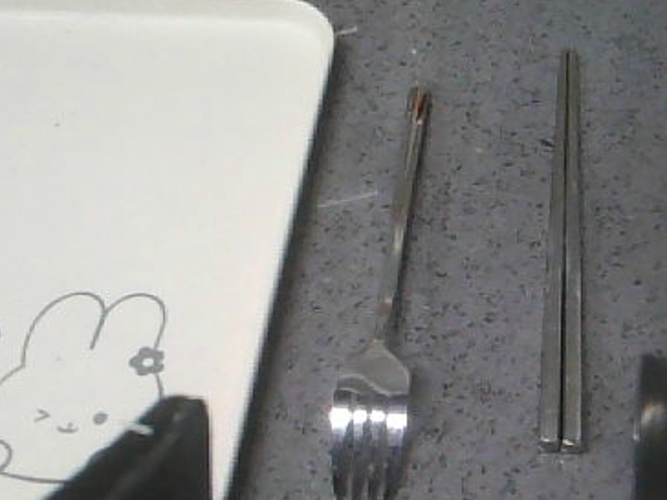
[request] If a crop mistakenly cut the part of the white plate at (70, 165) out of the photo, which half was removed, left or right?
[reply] left
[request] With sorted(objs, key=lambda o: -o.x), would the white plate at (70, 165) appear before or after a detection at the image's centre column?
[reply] after
